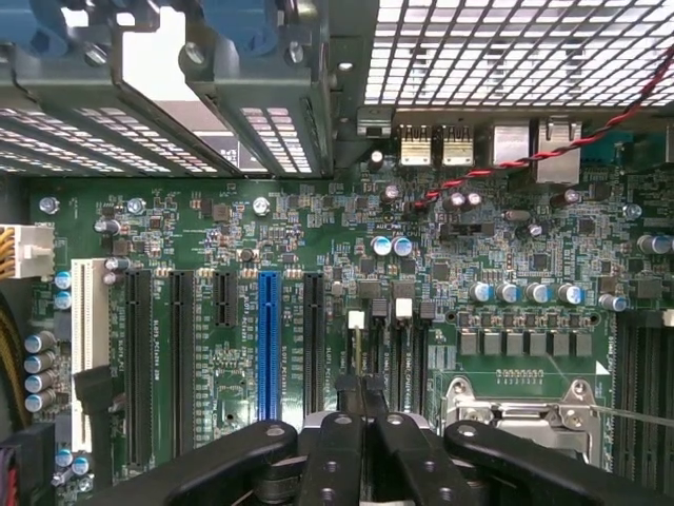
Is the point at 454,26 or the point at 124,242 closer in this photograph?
the point at 454,26

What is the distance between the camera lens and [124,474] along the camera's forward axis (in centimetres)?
19.6

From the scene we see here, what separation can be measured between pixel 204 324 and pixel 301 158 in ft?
0.303

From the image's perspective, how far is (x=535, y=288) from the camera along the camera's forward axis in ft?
0.597

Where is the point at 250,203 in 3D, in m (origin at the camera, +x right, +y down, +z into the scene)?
(-0.040, -0.025, 0.192)

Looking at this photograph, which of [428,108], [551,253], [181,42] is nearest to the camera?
[181,42]

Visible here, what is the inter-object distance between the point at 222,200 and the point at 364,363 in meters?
0.100

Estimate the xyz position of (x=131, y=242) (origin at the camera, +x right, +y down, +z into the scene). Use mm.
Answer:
(-96, -7, 193)

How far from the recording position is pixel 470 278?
0.625 ft

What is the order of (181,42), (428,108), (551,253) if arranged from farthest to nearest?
(551,253)
(428,108)
(181,42)

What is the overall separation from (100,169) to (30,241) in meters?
0.044

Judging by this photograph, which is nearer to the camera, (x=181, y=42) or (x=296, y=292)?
(x=181, y=42)

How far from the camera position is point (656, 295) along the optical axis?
185 mm

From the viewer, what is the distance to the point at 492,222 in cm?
19.0

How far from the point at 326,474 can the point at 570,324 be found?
155mm

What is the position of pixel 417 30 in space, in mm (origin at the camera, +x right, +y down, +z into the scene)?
(20, -56, 101)

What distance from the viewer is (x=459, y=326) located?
19.1 centimetres

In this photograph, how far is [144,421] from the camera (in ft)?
0.627

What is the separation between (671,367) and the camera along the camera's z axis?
186 millimetres

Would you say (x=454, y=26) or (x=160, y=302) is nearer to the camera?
(x=454, y=26)

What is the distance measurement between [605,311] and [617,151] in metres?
0.073

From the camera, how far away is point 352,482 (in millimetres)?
77

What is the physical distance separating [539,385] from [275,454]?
0.481ft
